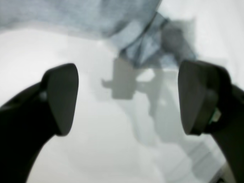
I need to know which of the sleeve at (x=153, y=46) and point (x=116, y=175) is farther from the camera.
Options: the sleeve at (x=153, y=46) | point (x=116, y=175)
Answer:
point (x=116, y=175)
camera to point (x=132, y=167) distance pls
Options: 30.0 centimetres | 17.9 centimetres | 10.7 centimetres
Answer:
30.0 centimetres
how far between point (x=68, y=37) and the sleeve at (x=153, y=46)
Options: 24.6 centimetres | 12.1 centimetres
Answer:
12.1 centimetres
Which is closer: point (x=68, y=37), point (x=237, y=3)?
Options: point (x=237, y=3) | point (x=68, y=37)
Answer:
point (x=237, y=3)
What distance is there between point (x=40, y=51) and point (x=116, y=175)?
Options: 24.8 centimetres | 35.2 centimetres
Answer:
24.8 centimetres
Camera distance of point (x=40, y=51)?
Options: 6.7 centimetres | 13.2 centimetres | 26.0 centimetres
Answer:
26.0 centimetres
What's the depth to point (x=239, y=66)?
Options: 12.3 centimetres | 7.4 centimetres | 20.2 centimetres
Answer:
20.2 centimetres
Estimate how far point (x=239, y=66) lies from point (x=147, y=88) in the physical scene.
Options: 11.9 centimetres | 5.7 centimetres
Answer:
11.9 centimetres
